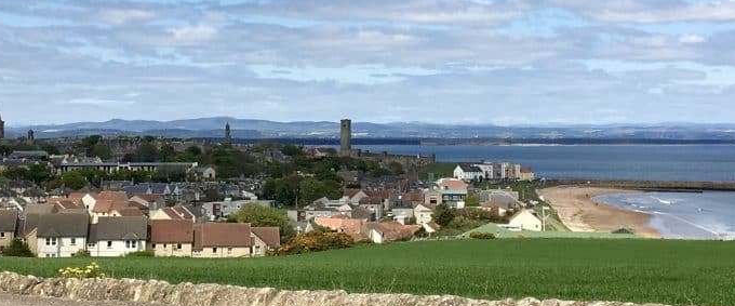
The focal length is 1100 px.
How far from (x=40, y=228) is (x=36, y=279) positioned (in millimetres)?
55541

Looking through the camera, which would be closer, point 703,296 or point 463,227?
point 703,296

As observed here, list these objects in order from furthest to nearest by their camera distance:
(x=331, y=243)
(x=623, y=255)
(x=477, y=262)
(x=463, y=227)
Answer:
(x=463, y=227), (x=331, y=243), (x=623, y=255), (x=477, y=262)

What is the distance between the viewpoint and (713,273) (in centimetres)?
2421

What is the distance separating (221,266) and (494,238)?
28761 mm

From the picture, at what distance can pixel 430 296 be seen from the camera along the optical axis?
48.4ft

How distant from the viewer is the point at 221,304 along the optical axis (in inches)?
626

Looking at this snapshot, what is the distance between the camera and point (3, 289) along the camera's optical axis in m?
18.0

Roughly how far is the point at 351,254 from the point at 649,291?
23.5 m

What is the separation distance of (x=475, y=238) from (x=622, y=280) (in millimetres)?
33795

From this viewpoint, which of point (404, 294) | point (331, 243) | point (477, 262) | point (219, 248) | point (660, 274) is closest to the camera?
point (404, 294)

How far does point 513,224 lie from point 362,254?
130 feet

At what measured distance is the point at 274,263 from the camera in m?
29.1

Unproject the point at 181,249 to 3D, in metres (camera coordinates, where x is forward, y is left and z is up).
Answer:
(67.23, 11.46, -5.92)

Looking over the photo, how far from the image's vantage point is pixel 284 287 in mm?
18670

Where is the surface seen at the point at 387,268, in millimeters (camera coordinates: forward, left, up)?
(25256, -452, -2643)

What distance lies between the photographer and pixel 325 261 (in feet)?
109

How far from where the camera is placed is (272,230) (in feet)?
232

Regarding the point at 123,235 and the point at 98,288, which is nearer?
the point at 98,288

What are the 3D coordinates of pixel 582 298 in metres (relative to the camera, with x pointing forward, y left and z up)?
(16.65, -3.19, -2.17)

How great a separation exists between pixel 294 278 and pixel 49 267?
652 cm

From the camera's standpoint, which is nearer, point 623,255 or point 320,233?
point 623,255

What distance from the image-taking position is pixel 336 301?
1519 centimetres
